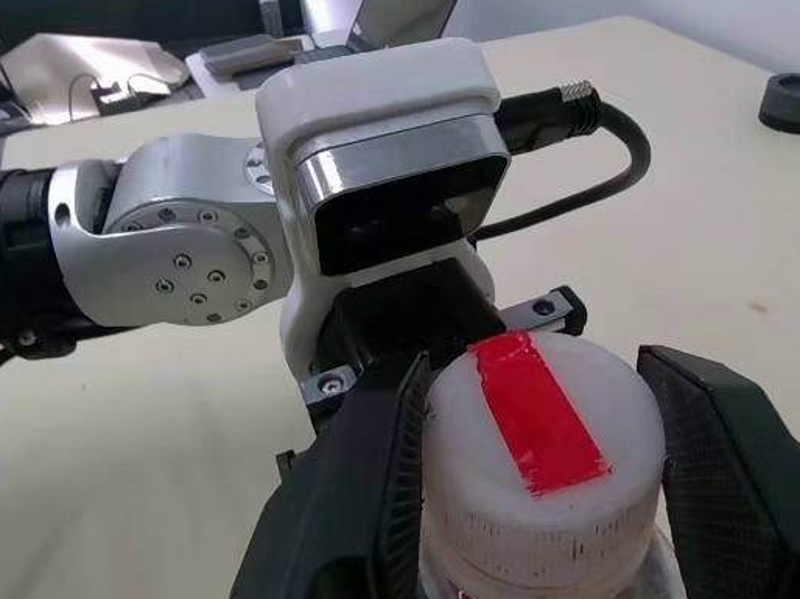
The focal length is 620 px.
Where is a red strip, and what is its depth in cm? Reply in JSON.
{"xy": [554, 451], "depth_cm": 9.0}
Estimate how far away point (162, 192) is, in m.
0.208
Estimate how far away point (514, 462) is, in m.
0.090
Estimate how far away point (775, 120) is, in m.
0.599
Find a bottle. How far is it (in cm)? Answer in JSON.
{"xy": [551, 579], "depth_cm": 8.8}
